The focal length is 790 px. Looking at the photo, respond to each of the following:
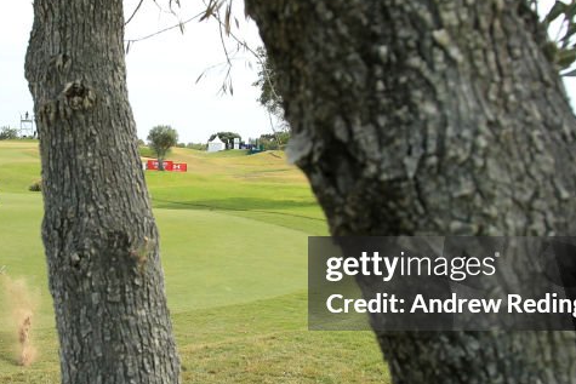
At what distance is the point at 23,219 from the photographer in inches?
528

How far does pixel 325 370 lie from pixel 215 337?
1.36 metres

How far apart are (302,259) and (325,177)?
10568mm

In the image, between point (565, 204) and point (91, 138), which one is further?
point (91, 138)

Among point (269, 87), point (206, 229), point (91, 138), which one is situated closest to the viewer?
point (91, 138)

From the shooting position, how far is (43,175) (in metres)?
2.76

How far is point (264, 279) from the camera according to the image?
10.3 meters

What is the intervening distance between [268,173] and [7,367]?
26.3 meters

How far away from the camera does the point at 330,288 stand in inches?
356

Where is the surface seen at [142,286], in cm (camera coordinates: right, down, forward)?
(-50, 32, 269)

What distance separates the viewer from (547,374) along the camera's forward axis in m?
1.25

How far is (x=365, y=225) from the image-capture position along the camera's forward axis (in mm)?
1250

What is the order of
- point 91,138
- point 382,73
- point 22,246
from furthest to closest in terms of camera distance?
point 22,246
point 91,138
point 382,73

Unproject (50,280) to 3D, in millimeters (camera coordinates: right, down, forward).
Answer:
(-842, 315, 2756)

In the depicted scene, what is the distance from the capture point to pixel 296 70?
4.06 feet

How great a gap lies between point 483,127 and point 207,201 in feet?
69.3

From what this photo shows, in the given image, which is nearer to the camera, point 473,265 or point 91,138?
point 473,265

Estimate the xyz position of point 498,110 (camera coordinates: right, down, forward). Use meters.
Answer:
(0.30, -0.12, 1.19)

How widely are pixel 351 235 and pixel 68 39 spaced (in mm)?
1735

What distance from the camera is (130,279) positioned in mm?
2661

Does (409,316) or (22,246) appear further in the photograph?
(22,246)

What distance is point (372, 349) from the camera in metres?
7.23

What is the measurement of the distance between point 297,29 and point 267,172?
31.8m
